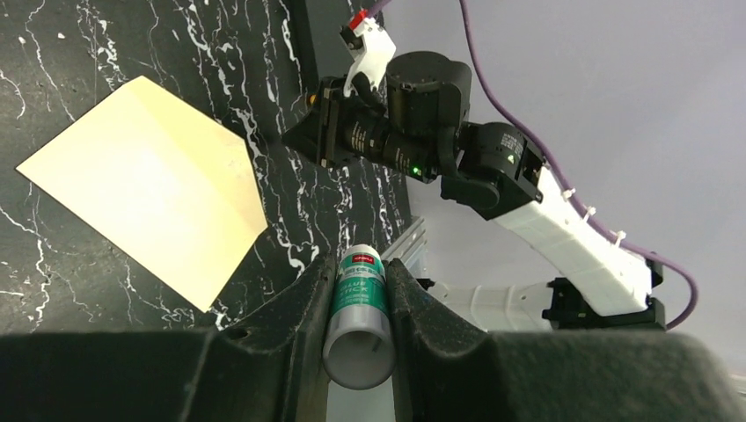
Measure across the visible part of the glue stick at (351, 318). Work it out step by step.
Physical span ≈ 1.6 cm
Edges: (330, 321), (388, 313)
Span in pixels = √((388 − 330)² + (321 − 313)²) = 59 px
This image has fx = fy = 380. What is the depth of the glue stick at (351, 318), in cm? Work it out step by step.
Depth = focal length × physical span ÷ span in pixels = 380 × 1.6 ÷ 59 = 10.3 cm
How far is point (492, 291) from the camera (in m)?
0.554
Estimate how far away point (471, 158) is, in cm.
34.4
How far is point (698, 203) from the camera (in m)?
0.625
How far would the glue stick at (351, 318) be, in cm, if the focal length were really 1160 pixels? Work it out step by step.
Depth = focal length × physical span ÷ span in pixels = 1160 × 1.6 ÷ 59 = 31.5 cm
